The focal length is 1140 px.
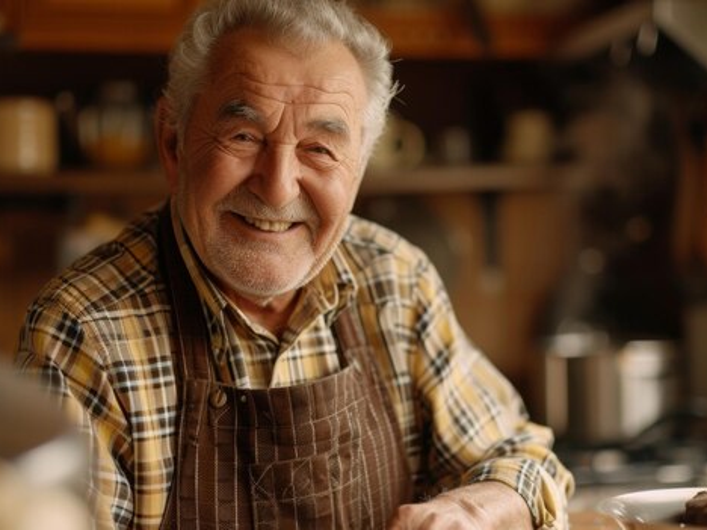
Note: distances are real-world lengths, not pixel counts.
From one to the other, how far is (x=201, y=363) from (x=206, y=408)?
61 millimetres

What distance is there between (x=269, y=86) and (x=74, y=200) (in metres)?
2.15

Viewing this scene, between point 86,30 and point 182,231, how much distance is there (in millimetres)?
1995

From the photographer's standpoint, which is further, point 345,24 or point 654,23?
point 654,23

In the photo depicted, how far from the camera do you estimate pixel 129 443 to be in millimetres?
1357

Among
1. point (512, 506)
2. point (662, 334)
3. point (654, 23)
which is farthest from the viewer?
point (662, 334)

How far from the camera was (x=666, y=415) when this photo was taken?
3.15 m

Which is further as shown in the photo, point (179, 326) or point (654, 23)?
point (654, 23)

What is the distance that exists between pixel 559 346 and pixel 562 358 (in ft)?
0.64

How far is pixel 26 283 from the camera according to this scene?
141 inches

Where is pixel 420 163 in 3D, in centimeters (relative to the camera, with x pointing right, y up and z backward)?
(22, 33, -368)

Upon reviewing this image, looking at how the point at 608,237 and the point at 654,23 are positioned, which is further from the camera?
the point at 608,237

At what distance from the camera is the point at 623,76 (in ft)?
11.9

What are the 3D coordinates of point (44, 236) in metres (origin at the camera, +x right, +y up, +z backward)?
(-0.96, 0.09, -3.58)

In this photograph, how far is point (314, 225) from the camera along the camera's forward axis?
1.47m

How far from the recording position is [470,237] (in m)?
3.89

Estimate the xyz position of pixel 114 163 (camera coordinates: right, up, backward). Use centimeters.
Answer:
(-71, 30, -341)

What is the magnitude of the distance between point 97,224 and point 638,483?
5.68 feet

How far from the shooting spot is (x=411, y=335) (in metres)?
1.63

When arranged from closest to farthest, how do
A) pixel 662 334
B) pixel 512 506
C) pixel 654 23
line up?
pixel 512 506
pixel 654 23
pixel 662 334

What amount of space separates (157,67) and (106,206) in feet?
1.53

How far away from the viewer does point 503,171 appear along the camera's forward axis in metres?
3.65

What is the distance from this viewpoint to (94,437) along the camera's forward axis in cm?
130
